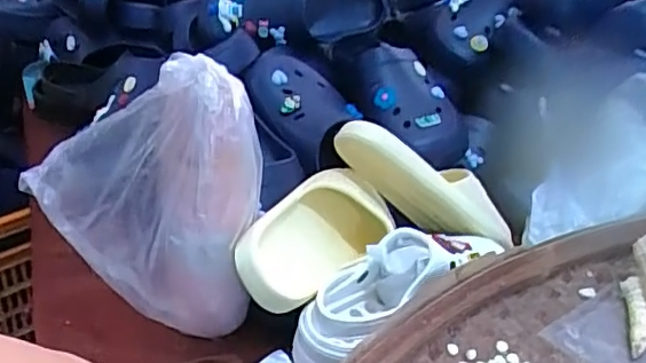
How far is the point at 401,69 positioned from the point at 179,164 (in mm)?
379

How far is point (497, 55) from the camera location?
0.96m

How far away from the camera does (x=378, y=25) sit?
0.98 metres

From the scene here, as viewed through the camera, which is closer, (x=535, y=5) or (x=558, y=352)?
(x=558, y=352)

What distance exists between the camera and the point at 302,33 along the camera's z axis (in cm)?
94.1

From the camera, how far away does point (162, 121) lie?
517 mm

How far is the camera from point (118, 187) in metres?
0.52

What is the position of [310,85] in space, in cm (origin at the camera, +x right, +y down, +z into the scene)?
(-1.6, -11.8, 79.7)

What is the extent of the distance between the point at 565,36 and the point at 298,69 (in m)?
0.39

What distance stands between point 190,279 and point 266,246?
0.240ft

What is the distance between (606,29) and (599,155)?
0.23 metres

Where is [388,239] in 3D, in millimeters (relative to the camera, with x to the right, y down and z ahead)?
(61, 55, 599)

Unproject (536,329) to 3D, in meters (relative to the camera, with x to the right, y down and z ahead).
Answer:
(0.196, 0.136, 0.593)

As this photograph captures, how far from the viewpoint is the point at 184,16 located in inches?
35.20

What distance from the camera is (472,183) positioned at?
686mm

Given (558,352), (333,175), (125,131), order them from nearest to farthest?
(125,131), (558,352), (333,175)

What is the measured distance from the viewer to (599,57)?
86.6 centimetres

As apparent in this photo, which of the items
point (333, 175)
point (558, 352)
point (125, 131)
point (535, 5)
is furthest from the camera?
point (535, 5)

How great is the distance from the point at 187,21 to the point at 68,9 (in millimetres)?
270

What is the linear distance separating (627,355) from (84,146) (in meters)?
0.50

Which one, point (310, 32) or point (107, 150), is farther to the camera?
point (310, 32)

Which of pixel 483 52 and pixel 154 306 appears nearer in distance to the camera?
pixel 154 306

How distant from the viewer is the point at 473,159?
33.43 inches
